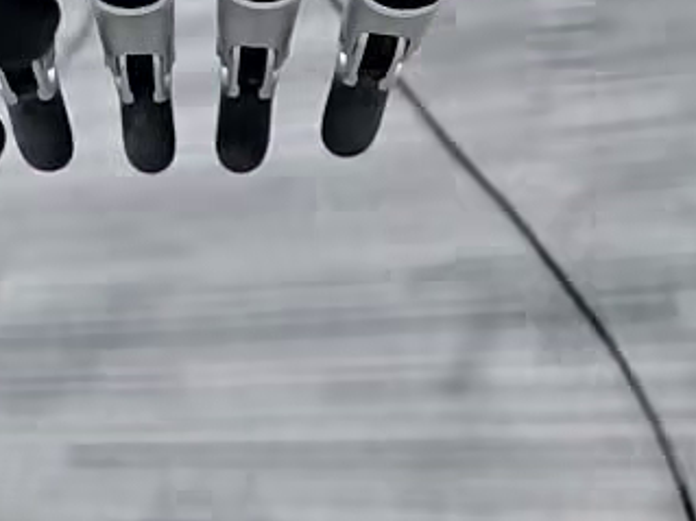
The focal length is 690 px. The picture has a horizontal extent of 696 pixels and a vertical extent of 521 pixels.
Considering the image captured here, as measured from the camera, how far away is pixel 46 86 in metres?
0.146

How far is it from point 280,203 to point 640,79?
0.309 m

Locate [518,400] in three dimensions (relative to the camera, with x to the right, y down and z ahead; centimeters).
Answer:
(12.9, 11.0, 57.4)

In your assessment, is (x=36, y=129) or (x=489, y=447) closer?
(x=36, y=129)

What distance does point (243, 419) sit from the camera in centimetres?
58.1

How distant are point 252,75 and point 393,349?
0.444m

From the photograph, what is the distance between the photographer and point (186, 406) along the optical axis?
1.923 feet

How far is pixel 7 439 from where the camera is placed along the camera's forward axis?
1.936 feet

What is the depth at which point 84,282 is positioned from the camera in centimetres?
62.2

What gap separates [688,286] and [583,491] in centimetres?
17.5

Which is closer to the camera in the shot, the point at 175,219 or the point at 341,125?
the point at 341,125

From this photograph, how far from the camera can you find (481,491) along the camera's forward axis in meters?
0.561

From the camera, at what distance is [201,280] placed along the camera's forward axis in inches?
24.07

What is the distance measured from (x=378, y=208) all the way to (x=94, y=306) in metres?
0.275

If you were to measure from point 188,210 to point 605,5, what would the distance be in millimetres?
398

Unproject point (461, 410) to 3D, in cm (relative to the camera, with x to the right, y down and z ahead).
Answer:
(8.7, 12.1, 57.5)

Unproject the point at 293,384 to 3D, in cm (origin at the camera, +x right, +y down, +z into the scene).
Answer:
(-4.7, 10.6, 58.5)

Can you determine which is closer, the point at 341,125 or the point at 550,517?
the point at 341,125

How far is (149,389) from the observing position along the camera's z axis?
0.592 metres

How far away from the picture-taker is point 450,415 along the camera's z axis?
57.4 cm

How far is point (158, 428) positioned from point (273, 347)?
0.125m
